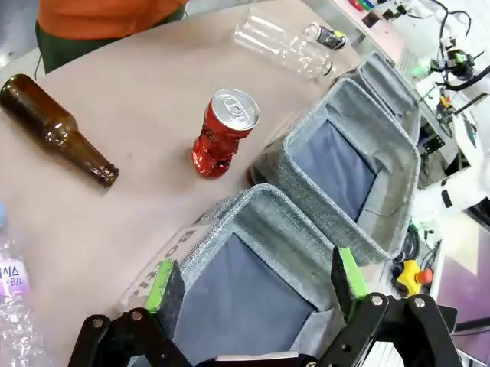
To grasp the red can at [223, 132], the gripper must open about 0.046 m.
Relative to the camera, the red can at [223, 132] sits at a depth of 0.273 m.
